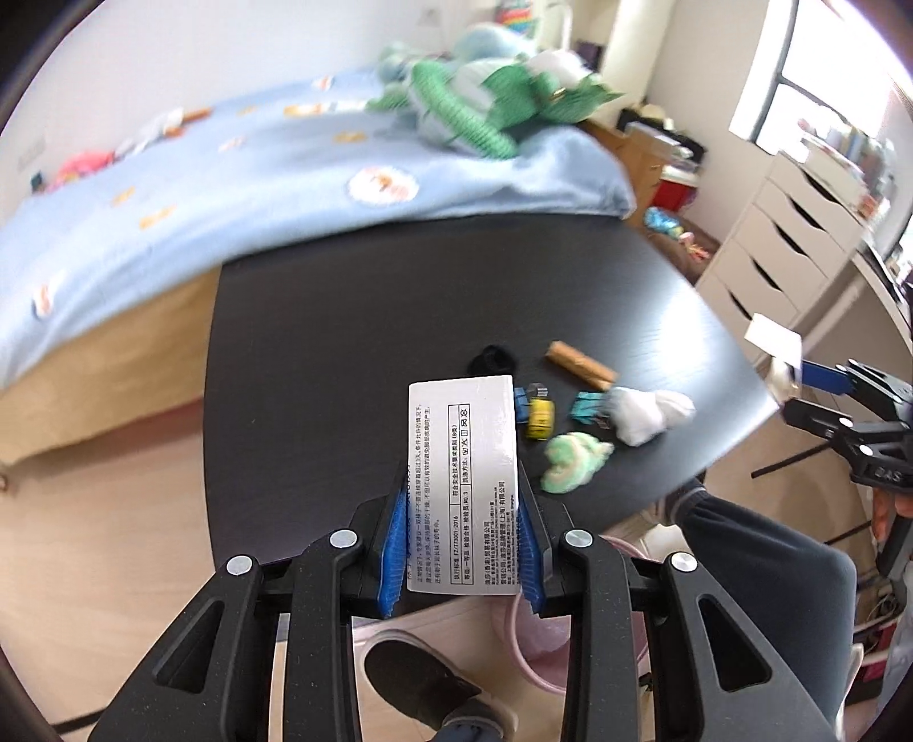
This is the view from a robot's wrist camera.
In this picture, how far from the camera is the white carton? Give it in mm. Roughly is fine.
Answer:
About 99 mm
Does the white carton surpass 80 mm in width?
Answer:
No
